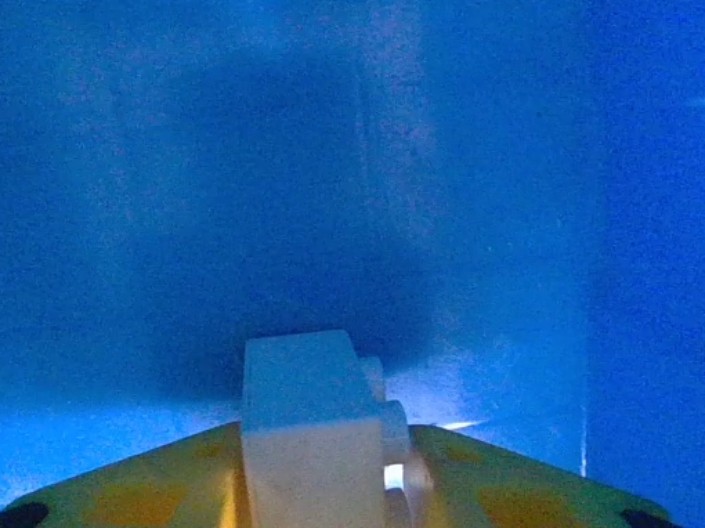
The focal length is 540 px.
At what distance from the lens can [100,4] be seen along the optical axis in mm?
82

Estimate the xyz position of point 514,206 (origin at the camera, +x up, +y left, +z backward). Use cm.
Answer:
(1.1, -3.0, -10.1)

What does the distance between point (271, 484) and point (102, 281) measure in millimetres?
48

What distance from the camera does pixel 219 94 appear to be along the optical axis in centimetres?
8.8

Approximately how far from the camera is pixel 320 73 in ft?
0.294

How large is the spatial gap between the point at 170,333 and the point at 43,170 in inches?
1.40

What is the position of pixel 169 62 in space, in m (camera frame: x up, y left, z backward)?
(0.033, 0.030, -0.086)

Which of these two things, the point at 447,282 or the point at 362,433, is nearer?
the point at 362,433

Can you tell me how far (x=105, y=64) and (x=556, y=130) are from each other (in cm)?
7.8

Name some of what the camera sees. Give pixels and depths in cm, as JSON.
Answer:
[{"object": "white brick", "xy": [304, 455], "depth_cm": 7.2}]

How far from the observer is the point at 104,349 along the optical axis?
9.7 centimetres

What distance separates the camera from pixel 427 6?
8.9cm

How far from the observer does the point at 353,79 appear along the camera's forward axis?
9.1cm

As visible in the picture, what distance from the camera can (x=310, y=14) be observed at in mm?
87

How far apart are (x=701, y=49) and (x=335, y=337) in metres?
0.070

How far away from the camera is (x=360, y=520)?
7.6cm
